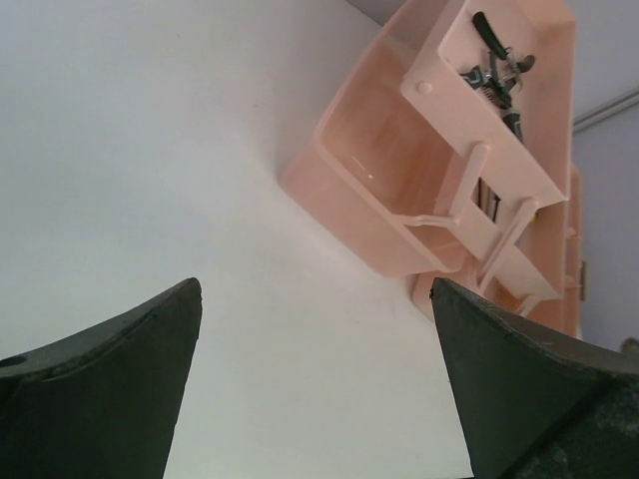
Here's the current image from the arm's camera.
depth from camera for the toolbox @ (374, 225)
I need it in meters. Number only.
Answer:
0.41
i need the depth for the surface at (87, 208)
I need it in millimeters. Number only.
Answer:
323
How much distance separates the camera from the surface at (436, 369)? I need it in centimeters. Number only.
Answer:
51
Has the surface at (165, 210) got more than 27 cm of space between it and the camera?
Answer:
yep
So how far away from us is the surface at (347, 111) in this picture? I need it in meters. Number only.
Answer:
0.55
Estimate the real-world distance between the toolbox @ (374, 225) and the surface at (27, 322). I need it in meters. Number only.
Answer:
0.31
